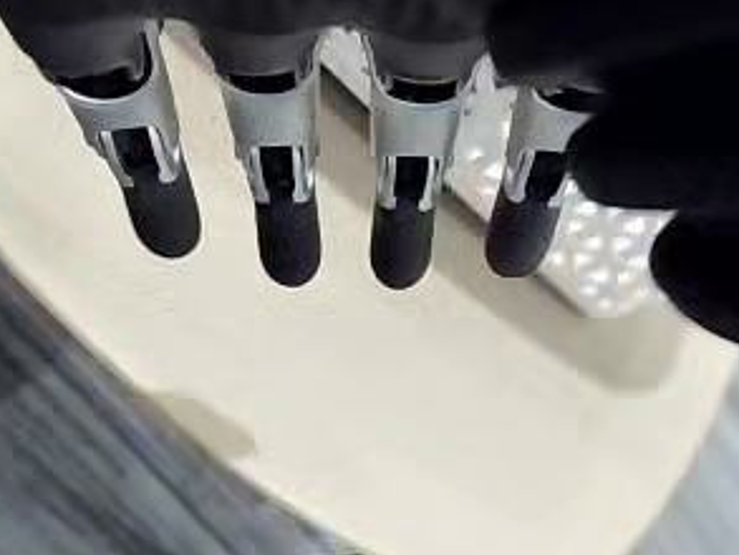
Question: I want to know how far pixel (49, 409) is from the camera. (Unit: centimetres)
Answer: 56.0 centimetres.

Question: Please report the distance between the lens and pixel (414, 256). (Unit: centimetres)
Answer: 16.0 centimetres.

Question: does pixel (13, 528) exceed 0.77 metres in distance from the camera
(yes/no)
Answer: No.

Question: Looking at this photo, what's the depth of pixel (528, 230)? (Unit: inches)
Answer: 5.6 inches.

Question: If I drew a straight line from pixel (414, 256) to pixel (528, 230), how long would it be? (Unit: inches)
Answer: 1.1 inches.

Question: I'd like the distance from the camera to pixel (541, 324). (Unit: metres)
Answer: 0.261 metres.

